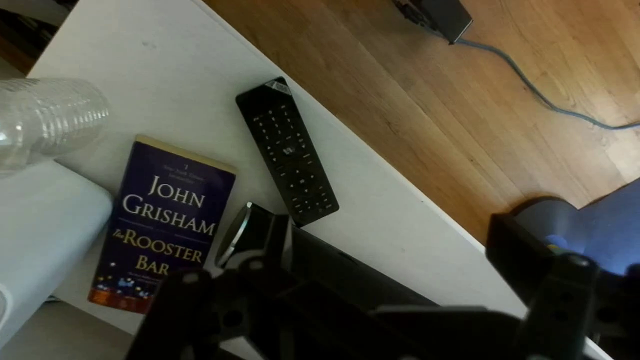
more remote of the paperback book at (165, 219) and the point at (556, 345) = paperback book at (165, 219)
the black remote at (287, 149) z-depth (cm) = 39
depth separation the black soundbar at (339, 270) to the point at (419, 147) (cm) = 73
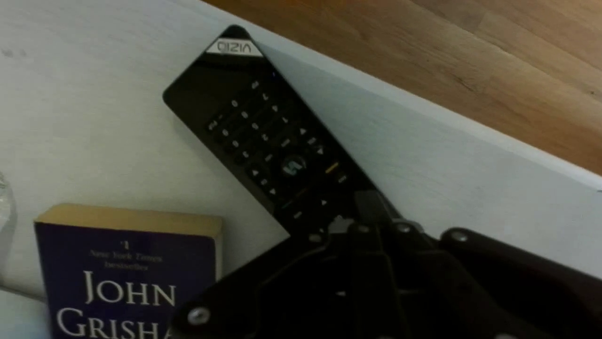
more remote of the black remote at (268, 129) and the point at (470, 148) = point at (470, 148)
the white worktop at (107, 122) z-depth (cm) = 21
